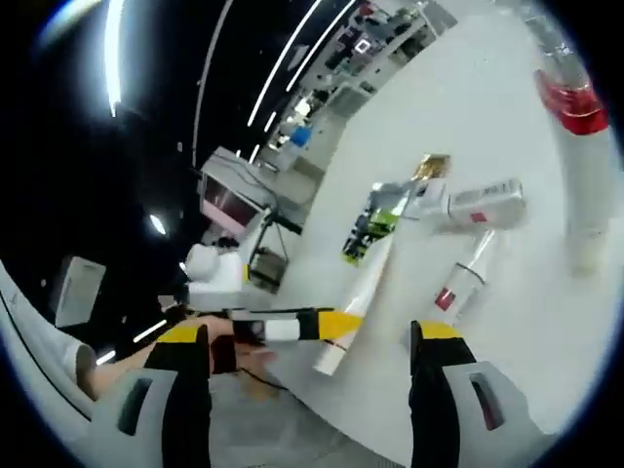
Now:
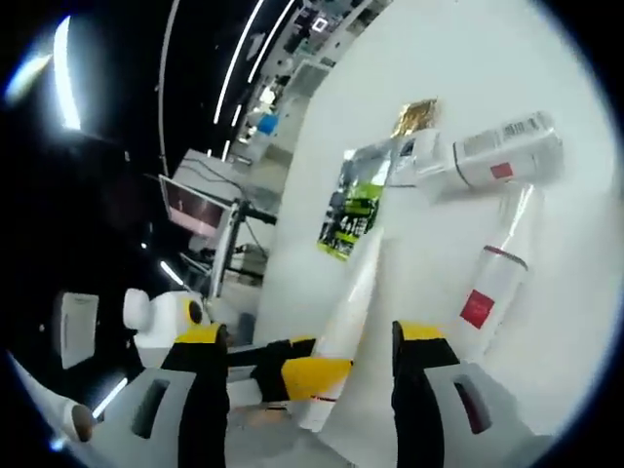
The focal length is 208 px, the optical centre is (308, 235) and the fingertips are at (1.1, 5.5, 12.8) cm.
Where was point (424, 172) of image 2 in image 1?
[427, 211]
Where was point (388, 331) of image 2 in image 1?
[384, 321]
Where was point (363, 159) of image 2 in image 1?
[387, 192]
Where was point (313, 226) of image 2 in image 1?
[337, 239]
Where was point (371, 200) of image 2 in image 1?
[389, 226]
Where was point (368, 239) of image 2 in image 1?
[376, 250]
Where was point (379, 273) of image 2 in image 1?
[385, 279]
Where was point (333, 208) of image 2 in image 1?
[358, 227]
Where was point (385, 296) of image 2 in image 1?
[385, 297]
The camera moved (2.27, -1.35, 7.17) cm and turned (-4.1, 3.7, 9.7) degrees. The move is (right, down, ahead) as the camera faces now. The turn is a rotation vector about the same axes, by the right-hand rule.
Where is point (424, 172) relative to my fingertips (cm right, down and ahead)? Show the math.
Match in image 1: (427, 211)
Lens distortion: too large to triangulate
Depth by eye ≈ 13.7 cm
Right of the camera ≈ 9.0 cm
Down from the camera ≈ -4.9 cm
Offset = (right, down, depth) − fingertips = (9.0, -4.9, 13.7) − (1.1, 5.5, 12.8) = (7.9, -10.4, 0.9) cm
Between the fingers? no
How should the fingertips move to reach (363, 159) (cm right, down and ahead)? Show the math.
Match in image 1: (387, 192)
Lens distortion: small
Without the rotation = (387, 192) rotated by (4.1, -3.7, -9.7) degrees = (364, 166)
Shift in y = 166 − 159 = 7 px, too small to triangulate
Depth by eye ≈ 26.1 cm
Right of the camera ≈ 7.5 cm
Down from the camera ≈ -10.3 cm
Offset = (right, down, depth) − fingertips = (7.5, -10.3, 26.1) − (1.1, 5.5, 12.8) = (6.4, -15.8, 13.3) cm
Between the fingers? no
